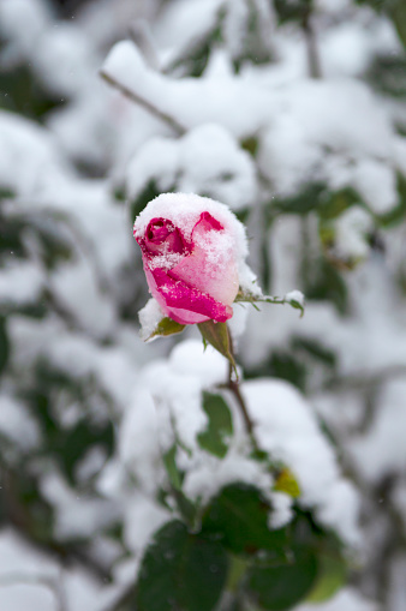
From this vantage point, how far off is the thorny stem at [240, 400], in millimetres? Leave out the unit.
433
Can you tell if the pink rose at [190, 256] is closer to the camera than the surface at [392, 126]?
yes
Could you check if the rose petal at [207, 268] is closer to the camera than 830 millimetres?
yes
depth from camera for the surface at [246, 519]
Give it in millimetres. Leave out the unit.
467
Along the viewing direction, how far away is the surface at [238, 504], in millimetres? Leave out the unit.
468
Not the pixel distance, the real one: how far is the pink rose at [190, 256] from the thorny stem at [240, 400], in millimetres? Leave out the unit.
123
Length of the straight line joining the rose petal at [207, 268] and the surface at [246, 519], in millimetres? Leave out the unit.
183
